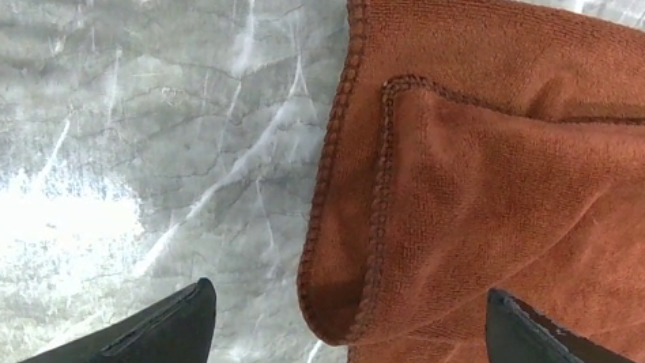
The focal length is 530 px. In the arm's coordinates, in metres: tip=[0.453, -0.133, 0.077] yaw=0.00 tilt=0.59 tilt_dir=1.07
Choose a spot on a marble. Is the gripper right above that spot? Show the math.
Marble: at (136, 102)
Where the gripper would land: (307, 226)
Gap right in the picture ≈ -0.054 m
Gap up in the picture ≈ 0.048 m
Picture right, in the arm's axes = (cos(yaw), sin(yaw)) = (cos(0.00), sin(0.00)) = (1.000, 0.000)
Picture up, in the arm's axes = (-sin(yaw), cos(yaw)) = (0.000, 1.000)
Move = gap right · picture right + gap up · picture up = -0.054 · (1.000, 0.000) + 0.048 · (0.000, 1.000) = (-0.054, 0.048) m
New position = tip + move = (0.453, -0.133) + (-0.054, 0.048) = (0.399, -0.085) m
Distance to move = √((-0.054)² + 0.048²) = 0.072 m
Lined up (within 0.02 m)? 0.072 ≥ 0.02, so no
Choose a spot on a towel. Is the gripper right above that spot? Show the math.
Towel: at (603, 170)
Where the gripper would land: (307, 226)
Gap right in the picture ≈ 0.101 m
Gap up in the picture ≈ 0.024 m
Picture right, in the arm's axes = (cos(yaw), sin(yaw)) = (cos(0.00), sin(0.00)) = (1.000, 0.000)
Picture up, in the arm's axes = (-sin(yaw), cos(yaw)) = (0.000, 1.000)
Move = gap right · picture right + gap up · picture up = 0.101 · (1.000, 0.000) + 0.024 · (0.000, 1.000) = (0.101, 0.024) m
New position = tip + move = (0.453, -0.133) + (0.101, 0.024) = (0.554, -0.109) m
Distance to move = √(0.101² + 0.024²) = 0.104 m
Lined up (within 0.02 m)? 0.104 ≥ 0.02, so no
